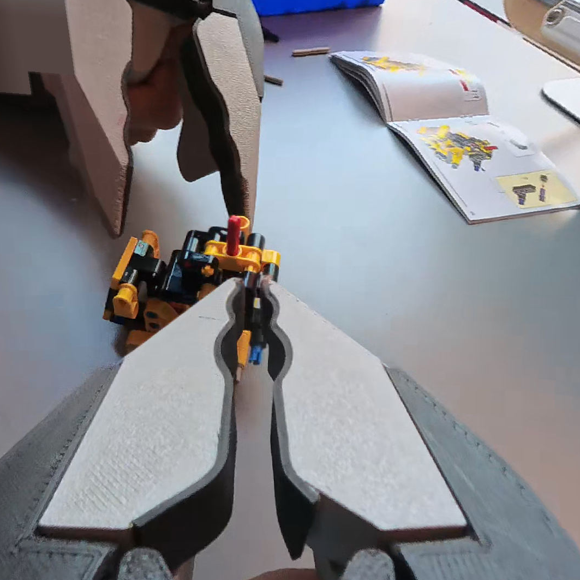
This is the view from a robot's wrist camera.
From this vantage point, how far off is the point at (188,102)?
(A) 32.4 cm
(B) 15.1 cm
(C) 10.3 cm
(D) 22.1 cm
D
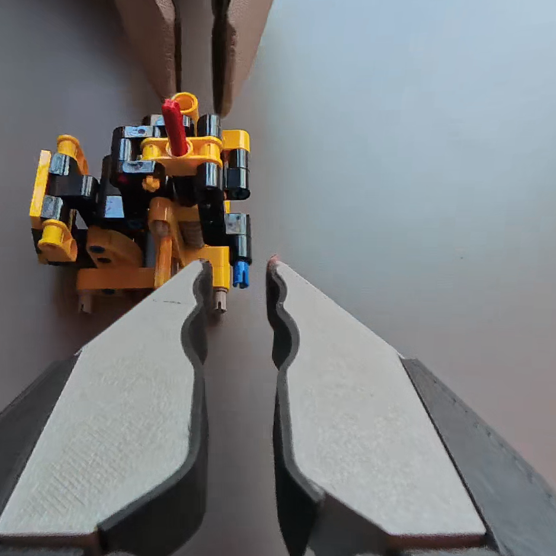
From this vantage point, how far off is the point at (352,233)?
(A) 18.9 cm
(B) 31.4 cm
A
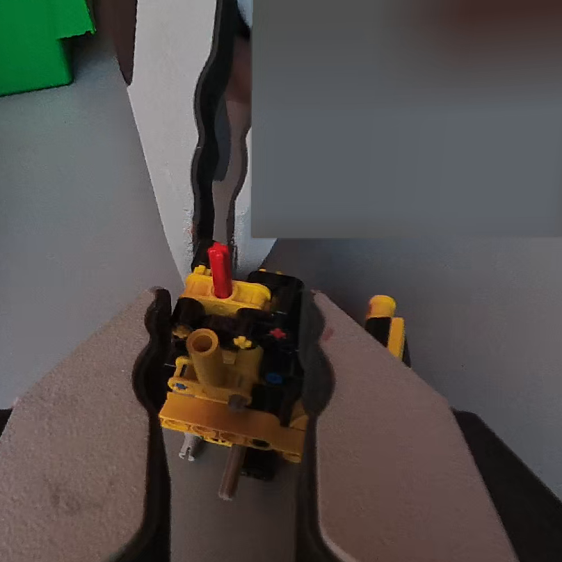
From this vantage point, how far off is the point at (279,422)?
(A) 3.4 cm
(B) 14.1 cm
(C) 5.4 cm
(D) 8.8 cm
B
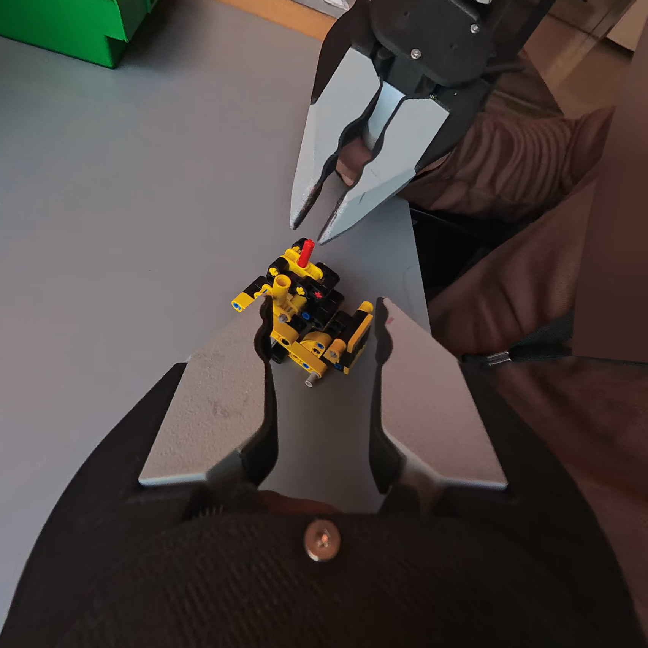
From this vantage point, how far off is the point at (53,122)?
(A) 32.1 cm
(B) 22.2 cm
B
